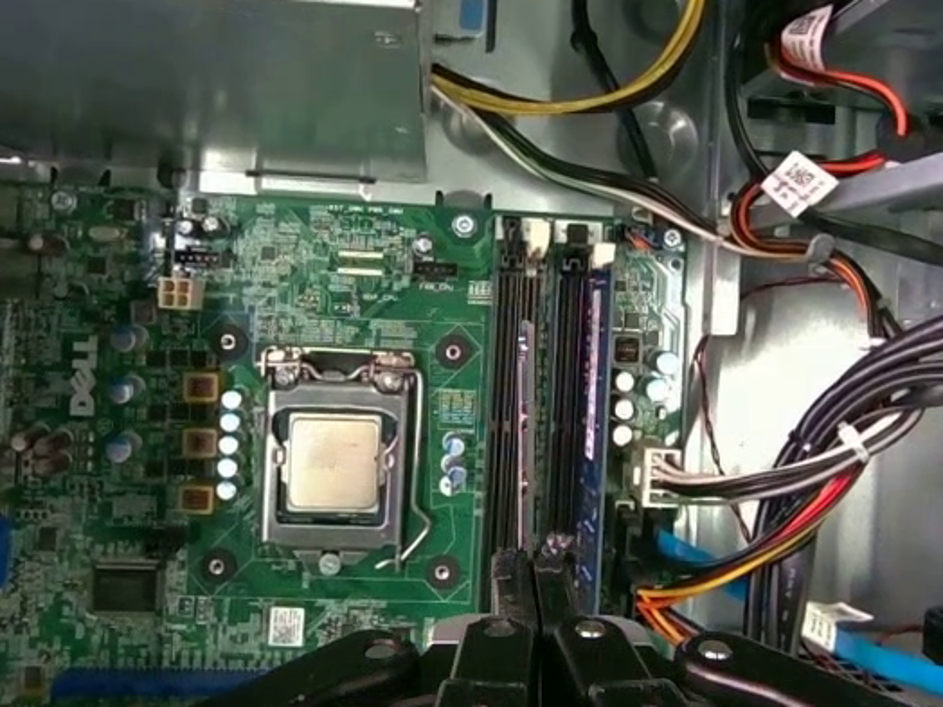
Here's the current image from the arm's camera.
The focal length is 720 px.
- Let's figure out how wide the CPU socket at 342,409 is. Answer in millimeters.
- About 46 millimeters.
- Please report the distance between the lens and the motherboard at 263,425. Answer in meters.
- Maybe 0.237 meters.
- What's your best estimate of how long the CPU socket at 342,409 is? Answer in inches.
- 2.7 inches or so.
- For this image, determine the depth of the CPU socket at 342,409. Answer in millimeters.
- The CPU socket at 342,409 sits about 237 millimeters away.
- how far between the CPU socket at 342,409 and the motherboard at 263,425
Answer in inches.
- The distance is about 1.1 inches.
